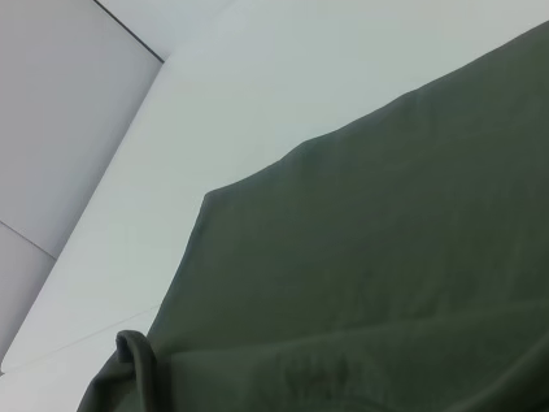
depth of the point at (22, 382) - 830 millimeters
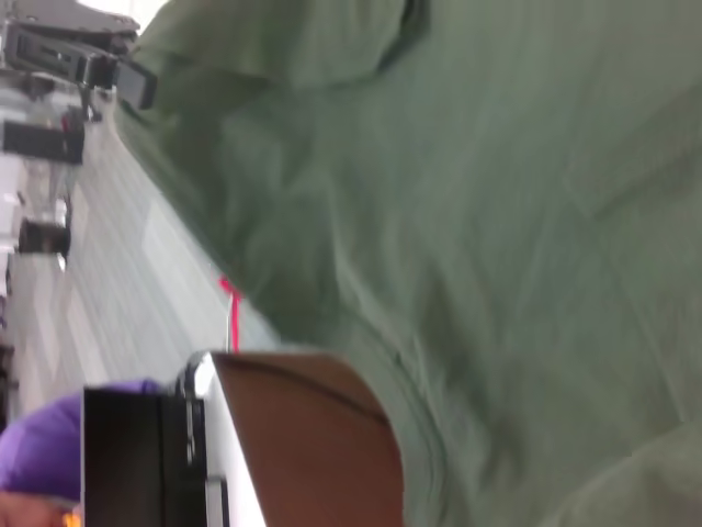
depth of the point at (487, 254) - 288 millimeters
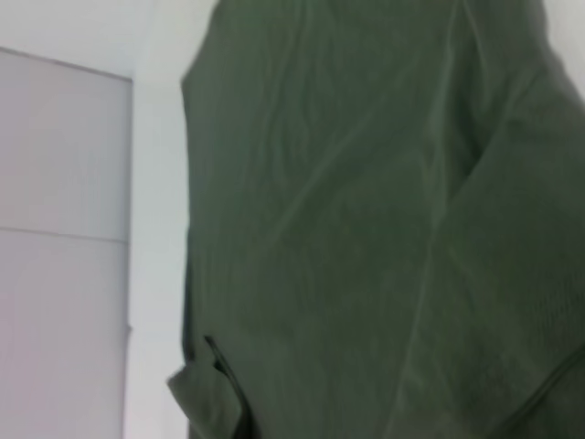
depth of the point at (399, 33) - 335 millimeters
